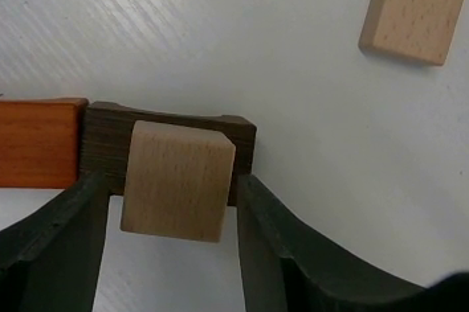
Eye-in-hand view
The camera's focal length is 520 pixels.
If a divider were set up midway between the dark brown block at (x=109, y=122) and the pale tan cube at (x=180, y=165), which compartment would the dark brown block at (x=109, y=122) end up in, from the camera's view: right or left?
Answer:
Left.
Suppose the dark brown block at (x=109, y=122) stays put and the pale tan cube at (x=180, y=165) gets nudged toward it. Seen from the camera, does the pale tan cube at (x=180, y=165) slide right or left?
Answer:
Left.
